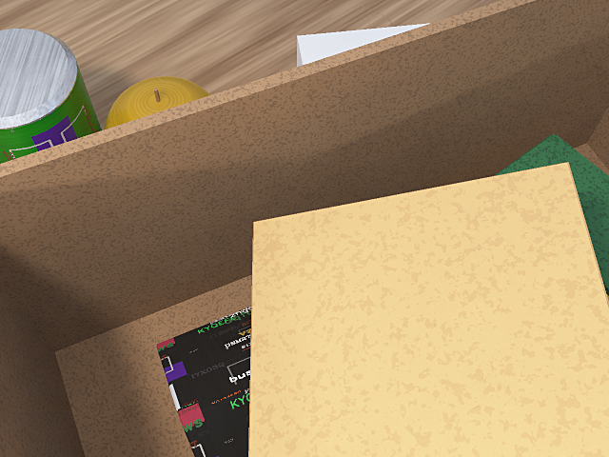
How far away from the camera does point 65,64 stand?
0.39m

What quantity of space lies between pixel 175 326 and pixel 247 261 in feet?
0.19

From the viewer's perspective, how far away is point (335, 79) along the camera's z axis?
1.053ft

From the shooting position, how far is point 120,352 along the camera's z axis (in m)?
0.42

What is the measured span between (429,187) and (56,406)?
25.7 cm

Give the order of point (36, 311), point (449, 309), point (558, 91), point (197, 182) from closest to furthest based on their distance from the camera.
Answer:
point (449, 309), point (197, 182), point (36, 311), point (558, 91)

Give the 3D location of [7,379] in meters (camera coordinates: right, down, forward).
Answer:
(-0.121, 0.061, 0.285)

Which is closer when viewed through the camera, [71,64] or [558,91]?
[71,64]

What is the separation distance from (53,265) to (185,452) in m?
0.13

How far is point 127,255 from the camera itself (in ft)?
1.20

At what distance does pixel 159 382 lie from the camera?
1.344ft

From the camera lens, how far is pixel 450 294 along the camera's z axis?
0.28 metres

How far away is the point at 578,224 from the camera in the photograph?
0.28 m

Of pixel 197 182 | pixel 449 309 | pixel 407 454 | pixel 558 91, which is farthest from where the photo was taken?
pixel 558 91

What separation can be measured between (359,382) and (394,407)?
0.68 inches

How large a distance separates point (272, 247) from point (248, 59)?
268mm

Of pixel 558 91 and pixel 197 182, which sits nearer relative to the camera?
pixel 197 182

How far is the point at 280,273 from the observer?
0.31m

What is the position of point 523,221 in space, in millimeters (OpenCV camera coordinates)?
(90, -3, 287)

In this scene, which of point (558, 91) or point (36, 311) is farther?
point (558, 91)

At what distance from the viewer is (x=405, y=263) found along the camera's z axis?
293mm

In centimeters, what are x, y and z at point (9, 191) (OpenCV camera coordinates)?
(-12.2, -1.5, 28.9)

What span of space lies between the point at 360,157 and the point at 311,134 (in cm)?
4.7
